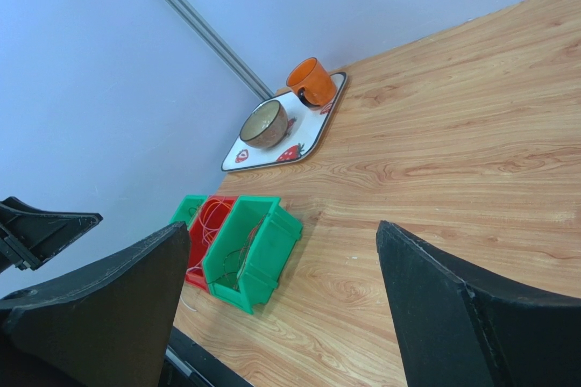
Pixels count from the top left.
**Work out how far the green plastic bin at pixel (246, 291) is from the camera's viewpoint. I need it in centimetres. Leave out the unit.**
51.6

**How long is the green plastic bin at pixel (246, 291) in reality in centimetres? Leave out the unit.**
19.1

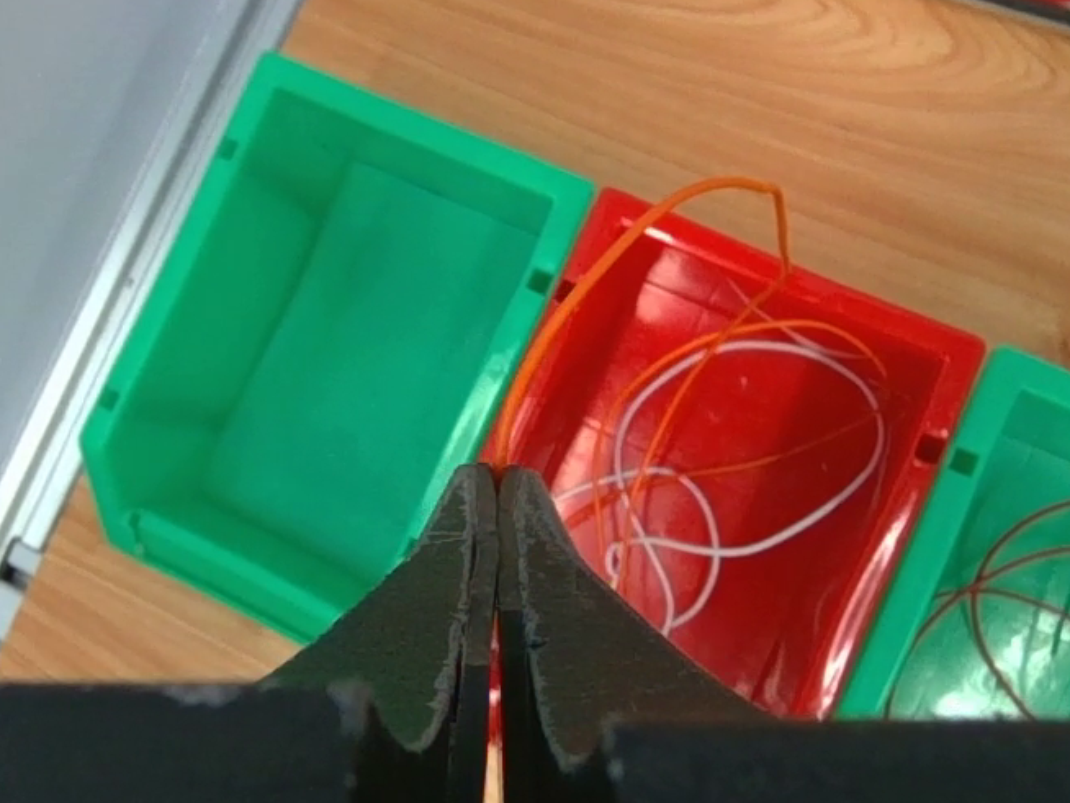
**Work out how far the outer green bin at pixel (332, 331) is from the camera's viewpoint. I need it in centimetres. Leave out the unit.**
41.0

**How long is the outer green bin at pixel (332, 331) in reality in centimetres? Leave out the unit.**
17.9

